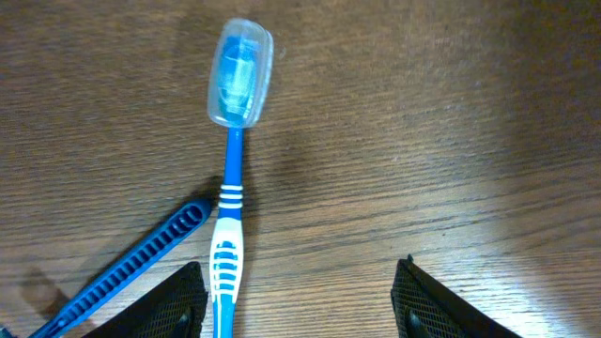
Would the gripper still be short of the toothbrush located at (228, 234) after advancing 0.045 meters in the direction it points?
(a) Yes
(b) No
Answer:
(b)
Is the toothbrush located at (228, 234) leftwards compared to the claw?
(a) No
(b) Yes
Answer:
(b)
